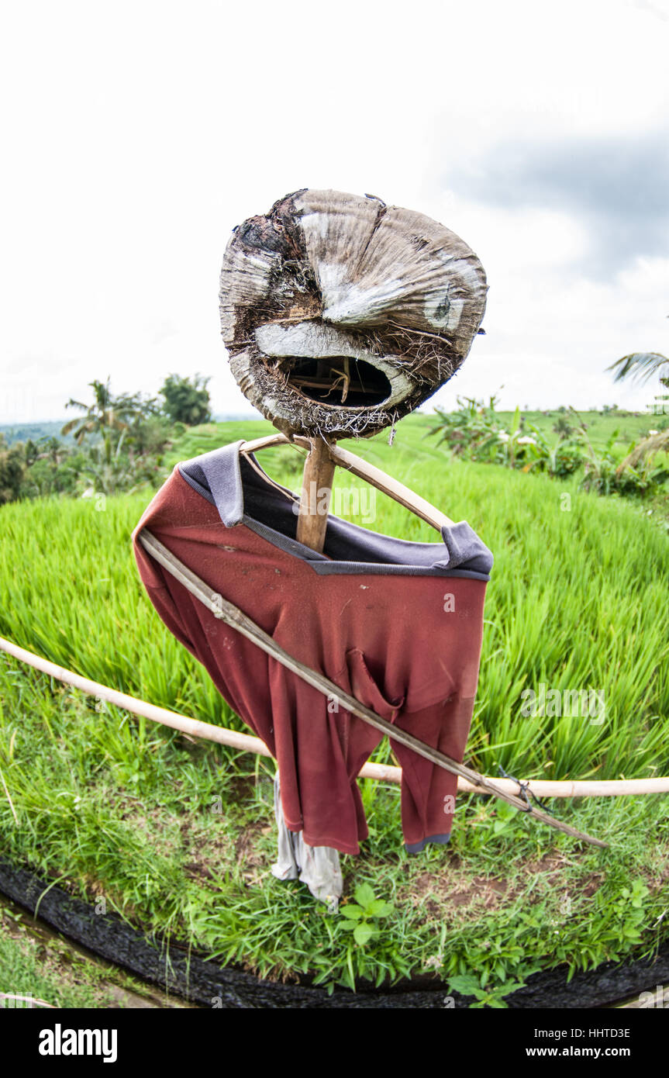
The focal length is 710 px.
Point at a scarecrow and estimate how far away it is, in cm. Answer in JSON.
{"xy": [310, 566], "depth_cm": 82.2}
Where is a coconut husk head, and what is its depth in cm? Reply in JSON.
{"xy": [345, 312], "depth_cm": 61.3}
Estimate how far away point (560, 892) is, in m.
1.096
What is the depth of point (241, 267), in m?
0.639
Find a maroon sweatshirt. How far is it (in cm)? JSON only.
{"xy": [333, 633], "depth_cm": 85.3}
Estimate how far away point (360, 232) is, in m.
0.606
